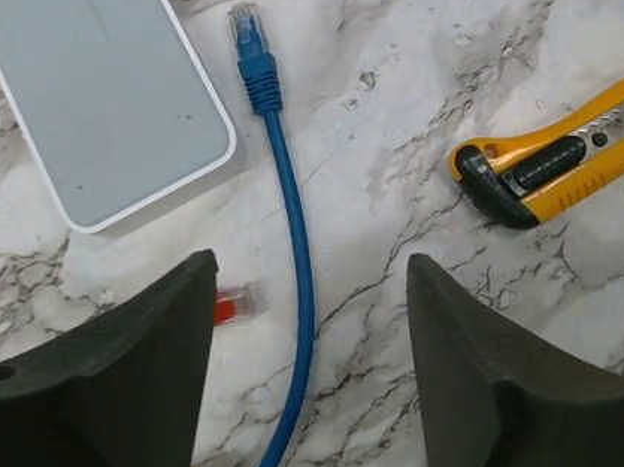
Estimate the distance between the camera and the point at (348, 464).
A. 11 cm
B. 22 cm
B
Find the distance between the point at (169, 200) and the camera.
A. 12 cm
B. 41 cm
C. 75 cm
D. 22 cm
D
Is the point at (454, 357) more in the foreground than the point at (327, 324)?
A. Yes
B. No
A
